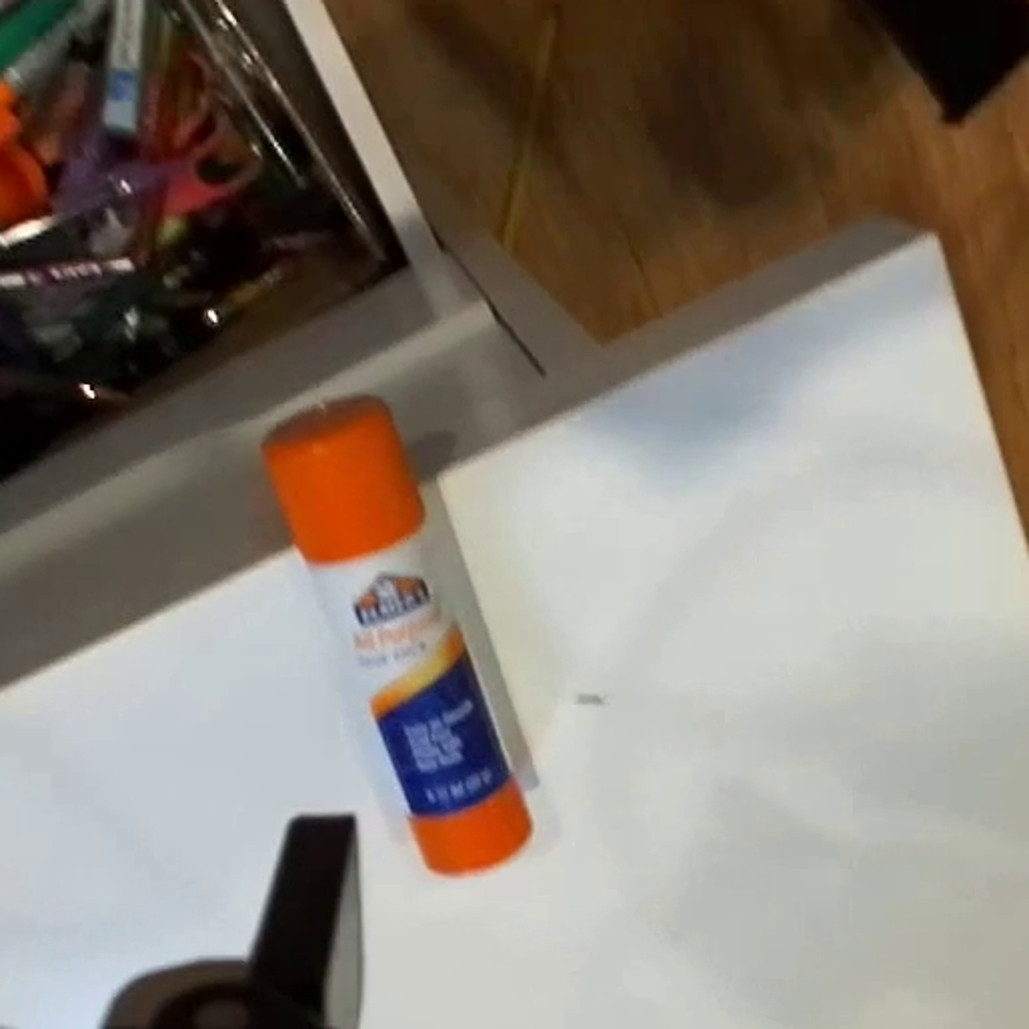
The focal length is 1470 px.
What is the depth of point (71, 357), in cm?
61.6
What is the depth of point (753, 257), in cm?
104.0
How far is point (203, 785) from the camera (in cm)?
33.9
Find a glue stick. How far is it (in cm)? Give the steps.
Pixel: (349, 495)
Edges: (317, 408), (485, 867)
Span in pixels = sqrt((485 - 317)**2 + (867 - 408)**2) = 489 px
True span ~ 10.5 cm
Distance from the camera = focal length * true span / span in pixels = 1470 * 10.5 / 489 = 31.6 cm
